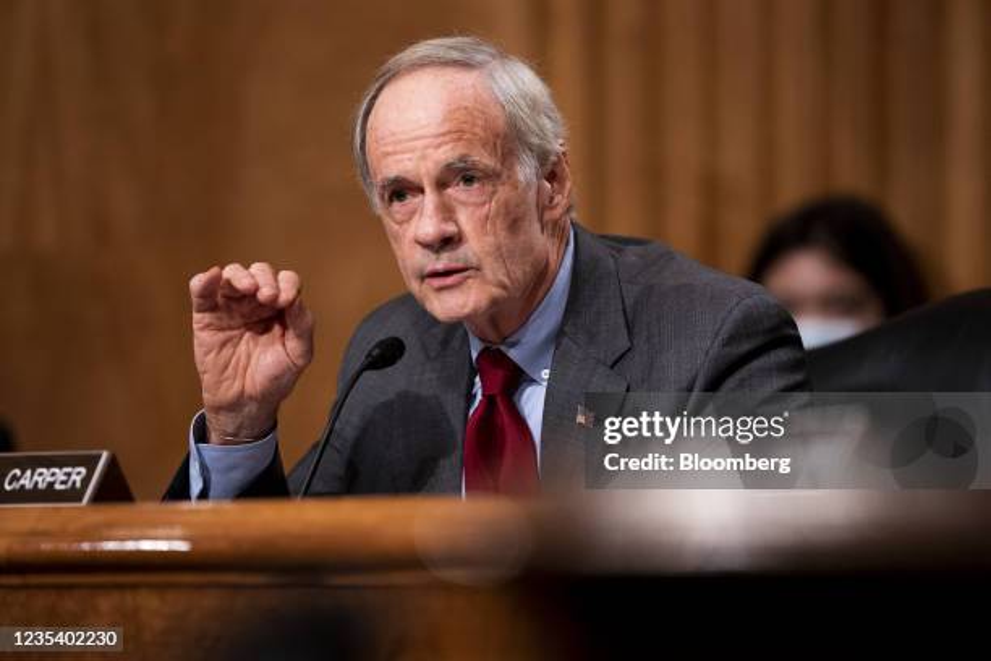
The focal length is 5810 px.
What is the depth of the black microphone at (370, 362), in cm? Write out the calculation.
Opposite edges: (404, 341), (297, 497)
True size across the line of sight ≈ 14.6 cm
Size in the image = √((404 − 297)² + (497 − 341)²) = 189 px
Depth = focal length × true size ÷ size in the image = 5810 × 14.6 ÷ 189 = 448.8 cm
